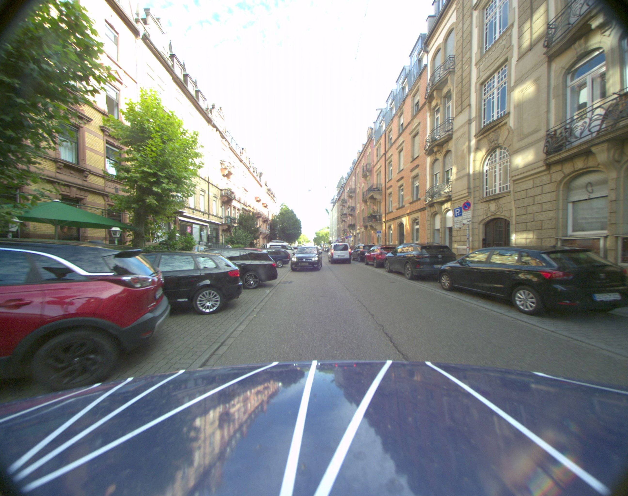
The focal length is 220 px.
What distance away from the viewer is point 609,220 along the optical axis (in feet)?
19.7

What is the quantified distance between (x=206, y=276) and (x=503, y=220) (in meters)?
11.9

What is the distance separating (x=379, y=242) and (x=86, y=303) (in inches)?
1057

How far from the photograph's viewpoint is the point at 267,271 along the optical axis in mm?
8270

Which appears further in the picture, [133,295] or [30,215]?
[30,215]

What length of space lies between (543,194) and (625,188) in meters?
1.95

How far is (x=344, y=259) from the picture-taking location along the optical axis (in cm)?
1893

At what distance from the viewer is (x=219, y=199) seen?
2808 cm

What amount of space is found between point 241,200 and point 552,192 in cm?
3638

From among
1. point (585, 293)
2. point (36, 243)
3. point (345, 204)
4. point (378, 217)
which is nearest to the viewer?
point (585, 293)

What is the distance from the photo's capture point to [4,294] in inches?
82.7

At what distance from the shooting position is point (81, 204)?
1137 centimetres

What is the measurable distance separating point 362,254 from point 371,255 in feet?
12.8

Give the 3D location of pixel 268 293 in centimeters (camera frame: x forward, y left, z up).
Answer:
(821, 174, -159)

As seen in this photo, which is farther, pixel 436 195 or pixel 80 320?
pixel 436 195

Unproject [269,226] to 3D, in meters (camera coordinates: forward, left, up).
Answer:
(61.73, 12.76, 6.59)

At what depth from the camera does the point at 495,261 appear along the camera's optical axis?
5.45 meters

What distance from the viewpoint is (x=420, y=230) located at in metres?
16.5

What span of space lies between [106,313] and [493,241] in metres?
13.2

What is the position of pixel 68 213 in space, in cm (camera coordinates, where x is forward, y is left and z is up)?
(853, 955, 144)

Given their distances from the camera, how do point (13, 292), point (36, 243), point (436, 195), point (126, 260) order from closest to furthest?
point (13, 292), point (126, 260), point (36, 243), point (436, 195)

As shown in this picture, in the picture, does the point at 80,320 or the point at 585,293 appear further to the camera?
the point at 585,293

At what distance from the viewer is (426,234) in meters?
15.8
